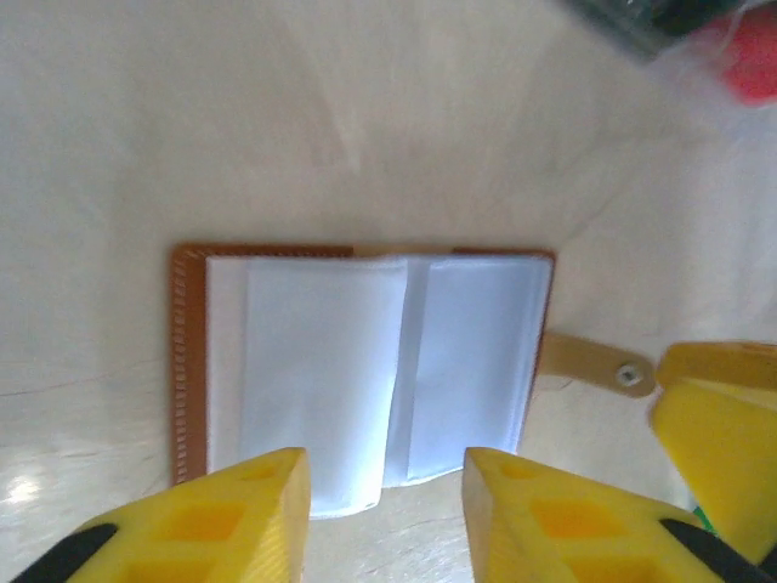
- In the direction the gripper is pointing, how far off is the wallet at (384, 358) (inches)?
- 3.1 inches.
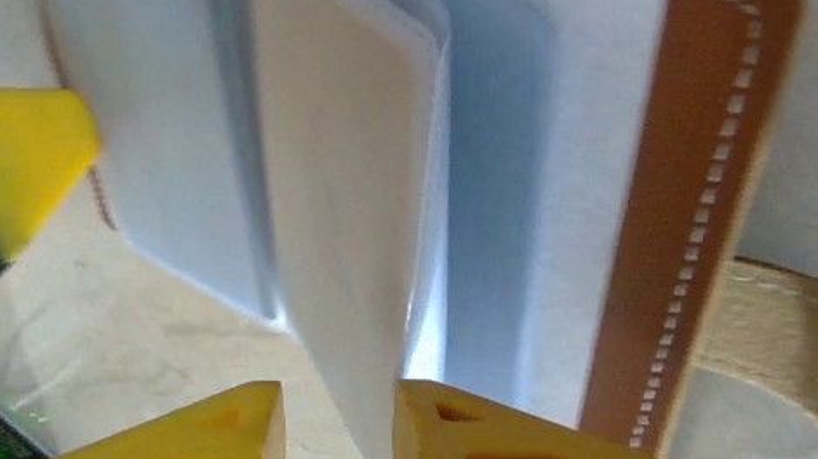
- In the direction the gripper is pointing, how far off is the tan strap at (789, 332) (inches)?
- 0.4 inches.
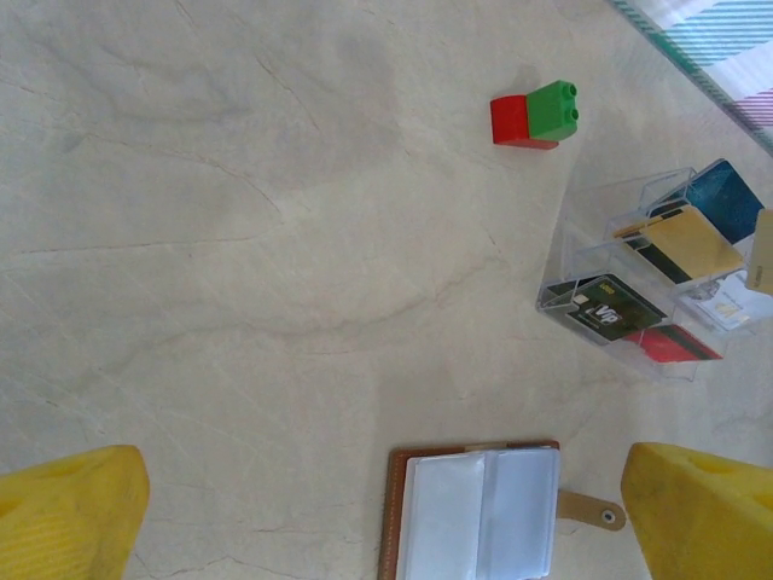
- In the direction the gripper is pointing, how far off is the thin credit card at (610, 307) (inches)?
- 10.0 inches.
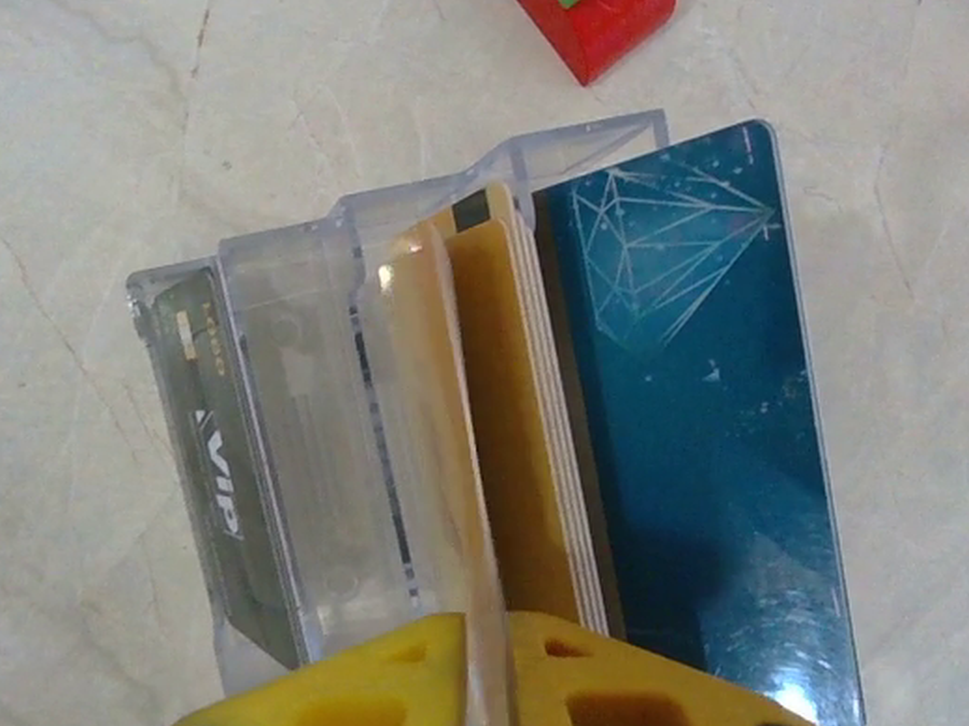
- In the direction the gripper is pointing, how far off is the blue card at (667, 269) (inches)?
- 1.2 inches.
